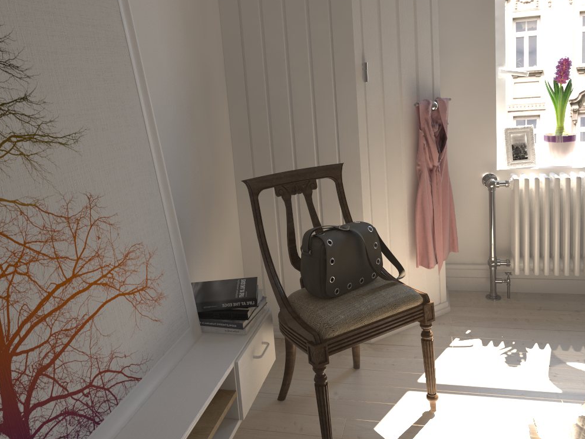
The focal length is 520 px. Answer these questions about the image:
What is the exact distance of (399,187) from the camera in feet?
8.13

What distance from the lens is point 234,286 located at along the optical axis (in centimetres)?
187

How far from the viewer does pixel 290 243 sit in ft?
6.82

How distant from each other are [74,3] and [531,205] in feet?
7.81

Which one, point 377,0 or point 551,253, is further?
point 551,253

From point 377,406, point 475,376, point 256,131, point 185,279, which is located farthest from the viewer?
point 256,131

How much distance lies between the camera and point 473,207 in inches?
114

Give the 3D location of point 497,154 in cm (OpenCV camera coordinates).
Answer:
(120, -38, 302)

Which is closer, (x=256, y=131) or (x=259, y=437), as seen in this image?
(x=259, y=437)

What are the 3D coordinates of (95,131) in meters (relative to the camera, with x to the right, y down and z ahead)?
(-0.51, -0.23, 1.33)

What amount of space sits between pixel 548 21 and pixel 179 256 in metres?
2.40

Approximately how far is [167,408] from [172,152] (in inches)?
34.9

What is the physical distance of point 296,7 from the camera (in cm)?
221

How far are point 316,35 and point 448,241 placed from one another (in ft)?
4.05

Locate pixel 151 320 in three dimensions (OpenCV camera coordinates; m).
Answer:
(-0.40, 0.28, 1.50)

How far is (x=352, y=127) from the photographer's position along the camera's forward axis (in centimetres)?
230

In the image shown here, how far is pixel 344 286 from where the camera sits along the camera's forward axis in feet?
6.16

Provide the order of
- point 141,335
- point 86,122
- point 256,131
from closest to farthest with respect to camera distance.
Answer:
point 86,122, point 141,335, point 256,131

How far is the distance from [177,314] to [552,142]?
218cm

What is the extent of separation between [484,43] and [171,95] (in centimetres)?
172

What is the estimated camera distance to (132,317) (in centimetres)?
142

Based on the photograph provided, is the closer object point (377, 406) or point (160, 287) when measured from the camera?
point (160, 287)

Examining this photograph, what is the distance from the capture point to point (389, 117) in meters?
2.37
